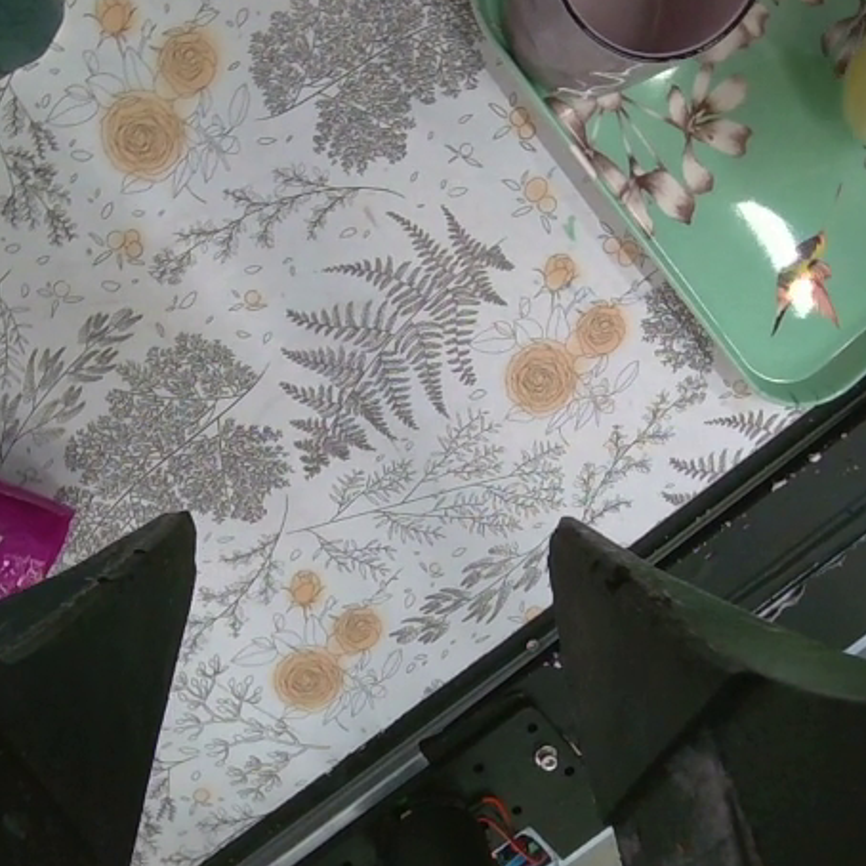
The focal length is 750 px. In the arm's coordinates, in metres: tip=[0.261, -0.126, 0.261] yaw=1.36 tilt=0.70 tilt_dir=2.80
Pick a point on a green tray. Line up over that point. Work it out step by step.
Green tray: at (727, 159)
Where the gripper would land: (320, 387)
Gap right in the picture: about 0.212 m
Gap up in the picture: about 0.121 m
Picture right, in the arm's axes = (cos(yaw), sin(yaw)) = (cos(1.36), sin(1.36)) = (0.209, 0.978)
Picture up, in the arm's axes = (-sin(yaw), cos(yaw)) = (-0.978, 0.209)
Move = gap right * picture right + gap up * picture up = 0.212 * (0.209, 0.978) + 0.121 * (-0.978, 0.209) = (-0.074, 0.233) m
Target = tip + move = (0.261, -0.126) + (-0.074, 0.233) = (0.187, 0.107) m
Distance to move = sqrt((-0.074)^2 + 0.233^2) = 0.244 m
Lined up to begin with (within 0.02 m)? 0.244 >= 0.02, so no
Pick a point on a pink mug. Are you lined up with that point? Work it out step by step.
Pink mug: at (588, 29)
Where the gripper would land: (320, 387)
Gap right in the picture: about 0.100 m
Gap up in the picture: about 0.149 m
Picture right, in the arm's axes = (cos(yaw), sin(yaw)) = (cos(1.36), sin(1.36)) = (0.209, 0.978)
Picture up, in the arm's axes = (-sin(yaw), cos(yaw)) = (-0.978, 0.209)
Move = gap right * picture right + gap up * picture up = 0.100 * (0.209, 0.978) + 0.149 * (-0.978, 0.209) = (-0.125, 0.129) m
Target = tip + move = (0.261, -0.126) + (-0.125, 0.129) = (0.136, 0.003) m
Distance to move = sqrt((-0.125)^2 + 0.129^2) = 0.180 m
Lined up (within 0.02 m)? 0.180 >= 0.02, so no
